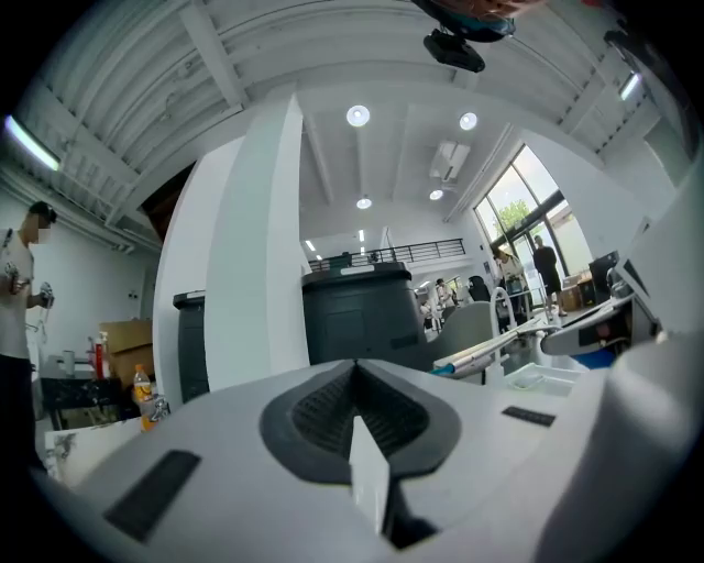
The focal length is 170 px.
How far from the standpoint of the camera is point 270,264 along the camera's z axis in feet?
1.25

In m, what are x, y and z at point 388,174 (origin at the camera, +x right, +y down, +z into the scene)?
(1.231, -3.665, 5.086)

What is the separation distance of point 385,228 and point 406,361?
249.69 inches

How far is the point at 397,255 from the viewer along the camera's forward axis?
631.9cm

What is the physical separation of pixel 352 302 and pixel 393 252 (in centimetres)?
600.7

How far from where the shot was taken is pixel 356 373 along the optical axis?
0.329 feet

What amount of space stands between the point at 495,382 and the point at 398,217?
22.073 ft

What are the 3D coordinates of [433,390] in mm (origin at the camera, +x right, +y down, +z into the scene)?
(37, 51, 64)

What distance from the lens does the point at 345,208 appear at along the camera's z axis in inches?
245.73

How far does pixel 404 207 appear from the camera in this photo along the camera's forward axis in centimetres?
623.8

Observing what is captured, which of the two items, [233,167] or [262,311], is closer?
[262,311]

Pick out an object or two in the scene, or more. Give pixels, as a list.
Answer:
- squeegee (481, 354)

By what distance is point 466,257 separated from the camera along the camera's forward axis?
6.02 metres

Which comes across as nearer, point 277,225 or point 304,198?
point 277,225

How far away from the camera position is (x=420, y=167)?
4735 mm

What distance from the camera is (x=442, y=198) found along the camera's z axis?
611.9 centimetres

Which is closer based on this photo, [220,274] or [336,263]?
[220,274]

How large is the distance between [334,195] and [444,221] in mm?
4658
